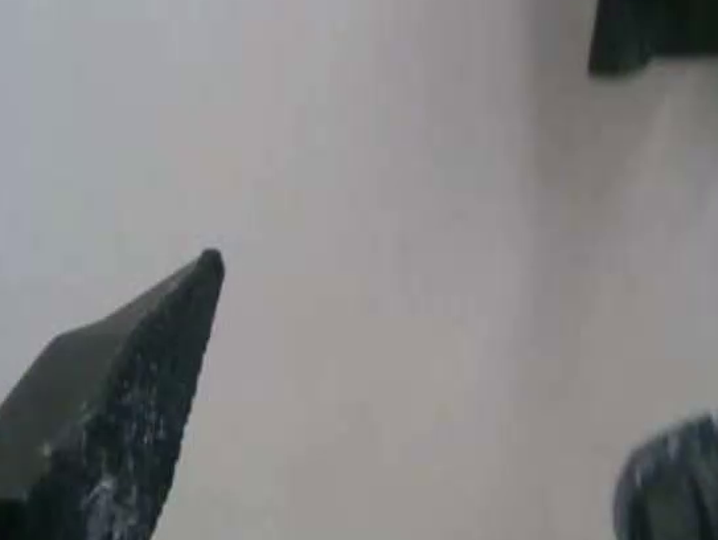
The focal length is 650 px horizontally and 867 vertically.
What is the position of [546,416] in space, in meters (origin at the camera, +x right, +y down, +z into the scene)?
(0.142, 0.083, 0.480)

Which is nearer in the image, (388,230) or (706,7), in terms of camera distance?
(706,7)

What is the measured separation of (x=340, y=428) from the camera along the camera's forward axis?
0.493m

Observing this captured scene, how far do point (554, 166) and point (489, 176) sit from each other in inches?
1.91

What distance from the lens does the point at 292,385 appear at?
19.10 inches

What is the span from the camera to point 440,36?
405mm

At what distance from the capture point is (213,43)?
41.7 centimetres

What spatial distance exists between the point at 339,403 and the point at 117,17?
0.814 feet

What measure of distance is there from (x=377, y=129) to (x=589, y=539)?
11.96 inches

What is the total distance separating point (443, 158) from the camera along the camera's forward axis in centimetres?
42.8

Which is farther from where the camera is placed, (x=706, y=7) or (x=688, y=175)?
(x=688, y=175)

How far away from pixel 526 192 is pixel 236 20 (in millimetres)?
210

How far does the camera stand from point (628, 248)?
47.1 cm

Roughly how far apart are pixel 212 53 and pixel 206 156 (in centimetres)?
5.2

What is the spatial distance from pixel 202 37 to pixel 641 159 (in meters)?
0.322

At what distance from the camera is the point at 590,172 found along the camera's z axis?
0.456m

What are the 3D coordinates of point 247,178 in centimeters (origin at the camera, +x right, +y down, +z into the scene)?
(-7.3, -4.7, 44.1)

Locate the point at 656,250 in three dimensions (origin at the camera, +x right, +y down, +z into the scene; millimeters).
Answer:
(231, -11, 478)

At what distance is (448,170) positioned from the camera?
43.1 centimetres

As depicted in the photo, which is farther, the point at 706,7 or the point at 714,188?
the point at 714,188

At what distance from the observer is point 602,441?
0.484 m
